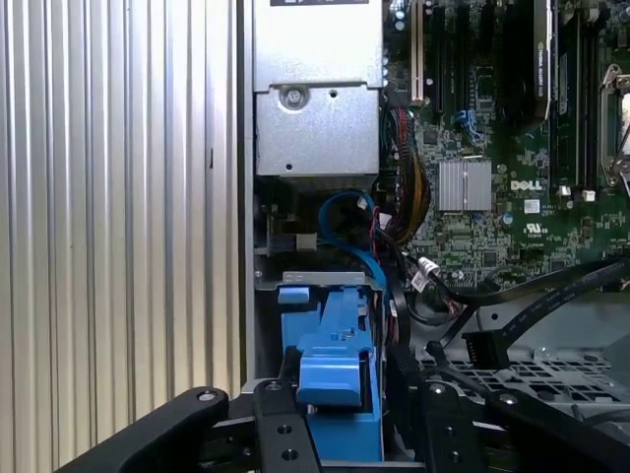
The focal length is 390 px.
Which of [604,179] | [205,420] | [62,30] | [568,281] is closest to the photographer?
[205,420]

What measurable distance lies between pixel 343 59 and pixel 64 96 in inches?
12.48

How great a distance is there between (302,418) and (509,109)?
294 millimetres

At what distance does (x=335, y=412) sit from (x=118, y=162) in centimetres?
34.7

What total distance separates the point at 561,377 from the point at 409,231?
0.172 meters

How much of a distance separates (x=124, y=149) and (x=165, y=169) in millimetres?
45

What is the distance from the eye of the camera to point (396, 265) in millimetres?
264

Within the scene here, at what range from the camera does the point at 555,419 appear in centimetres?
9.3

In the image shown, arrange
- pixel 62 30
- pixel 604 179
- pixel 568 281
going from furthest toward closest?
pixel 62 30 → pixel 604 179 → pixel 568 281

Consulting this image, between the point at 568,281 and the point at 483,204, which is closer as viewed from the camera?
the point at 568,281

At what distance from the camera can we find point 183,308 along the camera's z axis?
0.370 m

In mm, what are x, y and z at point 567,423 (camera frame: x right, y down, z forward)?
(60, 43, 91)

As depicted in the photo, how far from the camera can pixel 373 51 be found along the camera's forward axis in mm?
193

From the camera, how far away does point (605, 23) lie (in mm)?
316

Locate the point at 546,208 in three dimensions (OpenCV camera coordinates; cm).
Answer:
(19.8, -2.8, 33.1)

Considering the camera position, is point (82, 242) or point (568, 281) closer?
point (568, 281)

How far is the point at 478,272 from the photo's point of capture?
336 mm

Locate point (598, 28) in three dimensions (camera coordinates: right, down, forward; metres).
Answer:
(0.230, -0.173, 0.314)

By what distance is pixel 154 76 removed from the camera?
369 millimetres

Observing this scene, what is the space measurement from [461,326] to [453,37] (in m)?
0.245

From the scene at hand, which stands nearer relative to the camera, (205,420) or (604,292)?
(205,420)

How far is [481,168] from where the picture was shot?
0.326 metres

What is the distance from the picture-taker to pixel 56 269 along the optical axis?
1.227 feet
